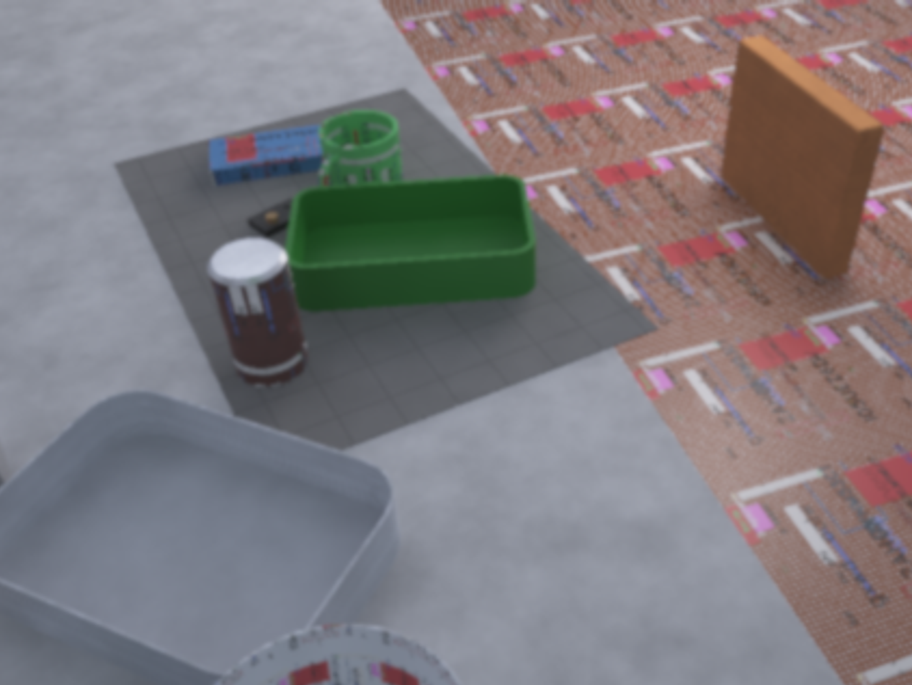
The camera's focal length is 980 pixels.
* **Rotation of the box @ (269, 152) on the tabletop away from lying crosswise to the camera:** 11°
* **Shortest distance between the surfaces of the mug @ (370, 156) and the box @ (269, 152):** 24 millimeters
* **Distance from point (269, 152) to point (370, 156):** 175 millimeters
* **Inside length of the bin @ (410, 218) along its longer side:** 232 millimeters
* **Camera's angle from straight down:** 50°
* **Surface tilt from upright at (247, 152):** 90°
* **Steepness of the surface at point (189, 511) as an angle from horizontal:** 0°
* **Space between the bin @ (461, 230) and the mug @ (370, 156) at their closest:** 8 millimeters
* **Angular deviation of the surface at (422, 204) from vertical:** 0°
